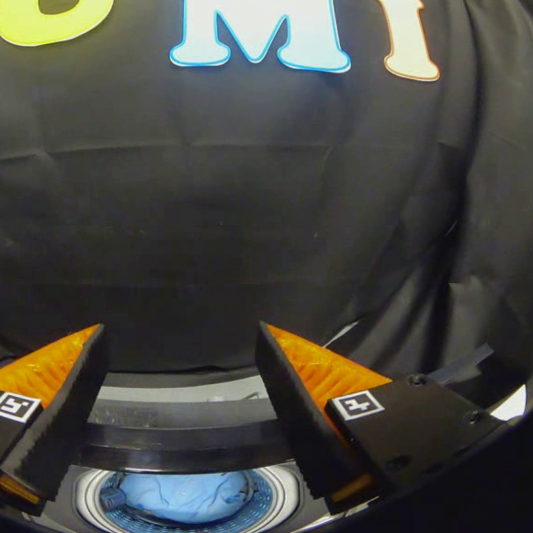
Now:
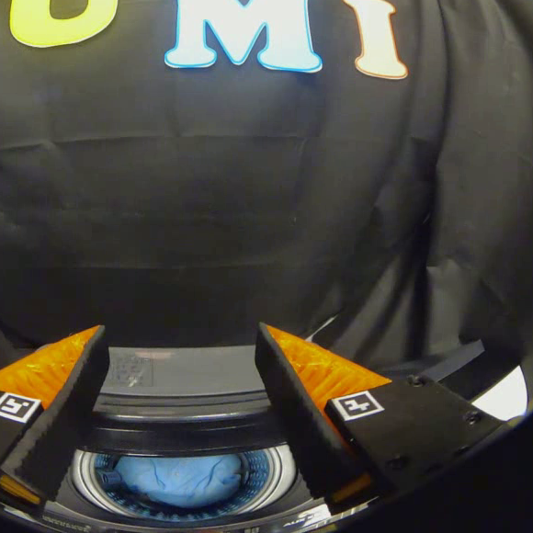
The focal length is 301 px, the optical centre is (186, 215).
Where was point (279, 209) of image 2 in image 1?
[299, 225]
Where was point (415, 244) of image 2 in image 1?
[438, 258]
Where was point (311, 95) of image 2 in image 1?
[337, 97]
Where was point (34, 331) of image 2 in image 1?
[38, 345]
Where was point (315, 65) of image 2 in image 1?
[343, 64]
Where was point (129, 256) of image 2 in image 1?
[134, 274]
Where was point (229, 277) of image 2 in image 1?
[242, 294]
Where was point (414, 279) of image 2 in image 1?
[435, 295]
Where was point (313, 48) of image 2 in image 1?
[340, 44]
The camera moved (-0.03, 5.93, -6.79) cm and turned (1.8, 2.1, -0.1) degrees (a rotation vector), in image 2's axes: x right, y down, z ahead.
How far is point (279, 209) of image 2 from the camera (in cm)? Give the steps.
Match in image 1: (299, 225)
Lens distortion: too large to triangulate
Depth: about 69.1 cm
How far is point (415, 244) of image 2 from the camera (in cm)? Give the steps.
Match in image 1: (438, 258)
Lens distortion: too large to triangulate
Depth: about 71.7 cm
